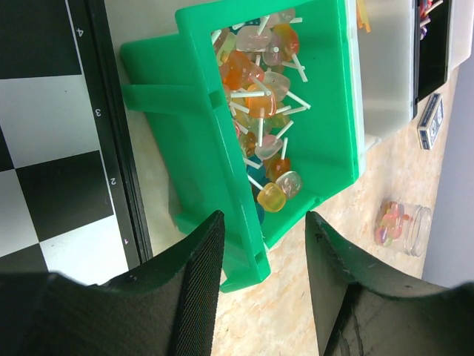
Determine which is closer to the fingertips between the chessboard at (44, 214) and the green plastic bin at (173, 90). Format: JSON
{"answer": "green plastic bin"}
